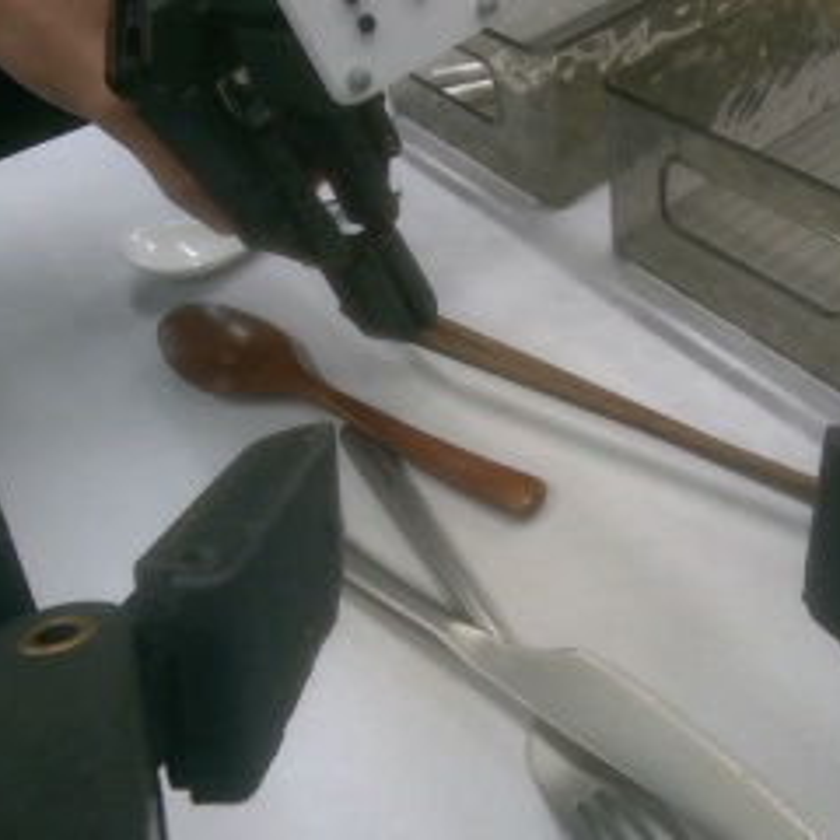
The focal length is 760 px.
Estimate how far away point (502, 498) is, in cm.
25.1
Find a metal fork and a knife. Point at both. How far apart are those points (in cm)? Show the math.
Metal fork: at (572, 778), depth ≈ 19.7 cm
Knife: at (575, 694), depth ≈ 20.4 cm
Offset in the image plane ≈ 1.9 cm
Depth offset = 20.4 − 19.7 = 0.7 cm
Distance = √(offset in the image plane² + depth offset²) = √(1.9² + 0.7²) = 2.0 cm
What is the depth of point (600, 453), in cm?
26.7
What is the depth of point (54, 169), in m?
0.440
